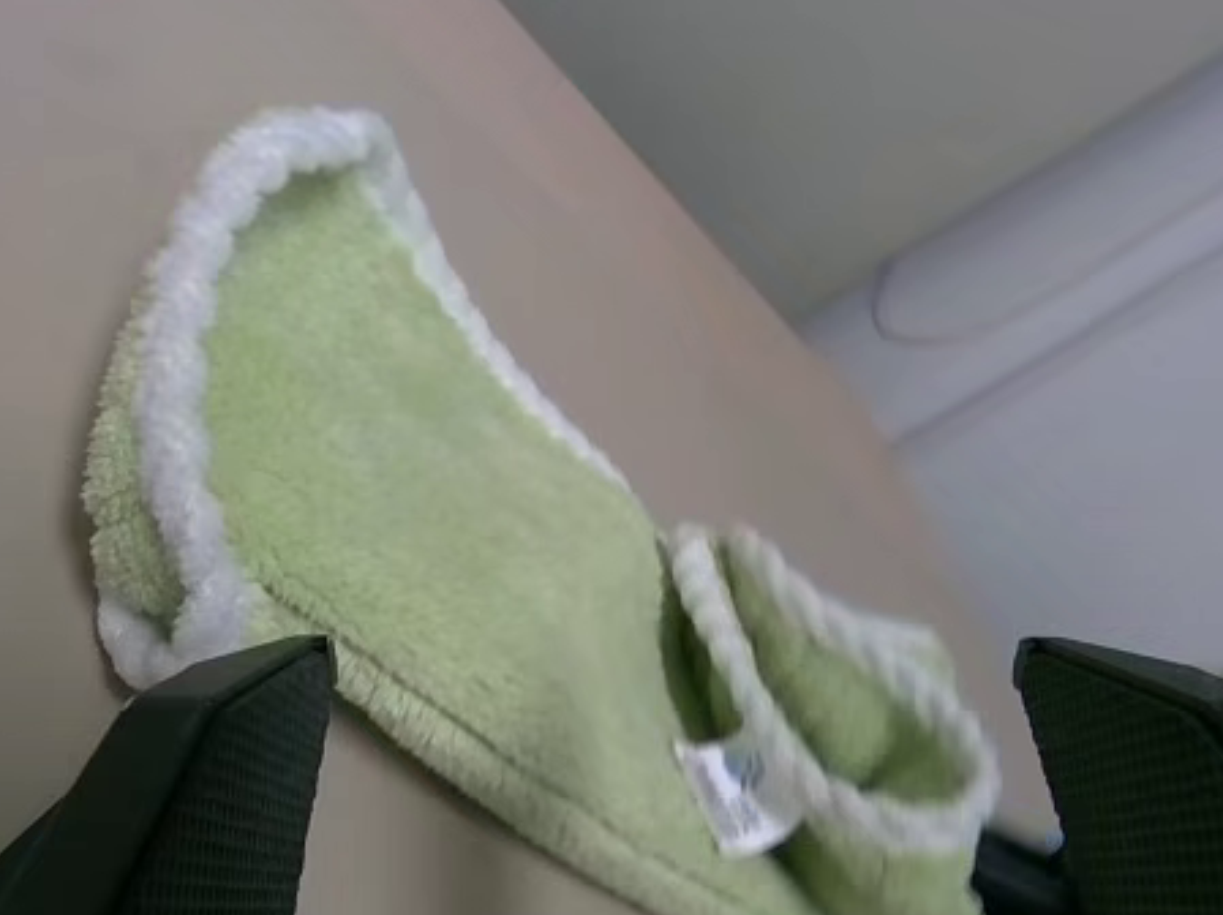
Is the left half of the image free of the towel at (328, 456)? No
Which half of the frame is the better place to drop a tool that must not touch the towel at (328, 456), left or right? Right
